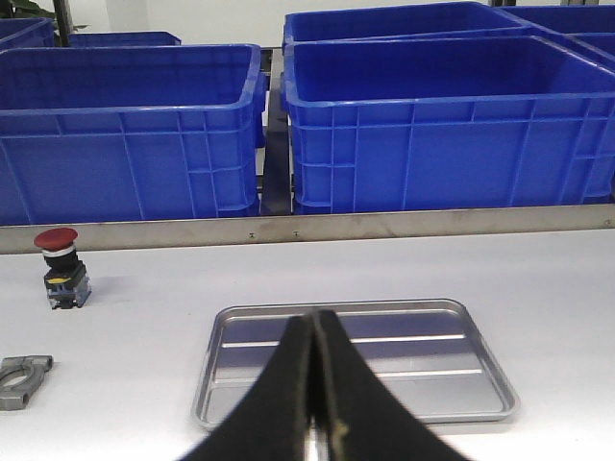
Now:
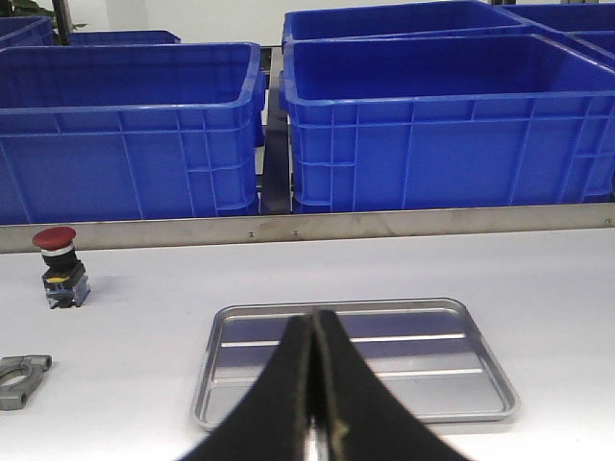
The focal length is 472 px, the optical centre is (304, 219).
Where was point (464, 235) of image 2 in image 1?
[464, 236]
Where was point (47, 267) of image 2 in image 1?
[49, 268]
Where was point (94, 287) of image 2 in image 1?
[95, 288]
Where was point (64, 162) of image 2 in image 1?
[66, 163]
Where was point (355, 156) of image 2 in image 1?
[355, 157]
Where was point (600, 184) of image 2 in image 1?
[599, 186]
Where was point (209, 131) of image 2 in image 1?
[210, 132]
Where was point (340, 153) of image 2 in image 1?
[341, 154]
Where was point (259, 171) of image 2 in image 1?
[260, 172]
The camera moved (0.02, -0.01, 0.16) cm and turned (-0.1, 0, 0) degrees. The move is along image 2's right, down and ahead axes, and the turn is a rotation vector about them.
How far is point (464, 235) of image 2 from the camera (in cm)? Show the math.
Match in image 1: (464, 236)
Lens distortion: small
Without the rotation = (464, 236) rotated by (0.1, 0, 0) degrees = (464, 235)
Disparity in x = 464 − 464 = 0 px, too small to triangulate
Depth ≈ 60.8 cm
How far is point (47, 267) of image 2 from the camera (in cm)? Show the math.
Match in image 1: (49, 268)
Lens distortion: small
Without the rotation = (49, 268) rotated by (0.1, 0, 0) degrees = (49, 267)
Disparity in x = 49 − 47 = 2 px, too small to triangulate
Depth ≈ 56.3 cm
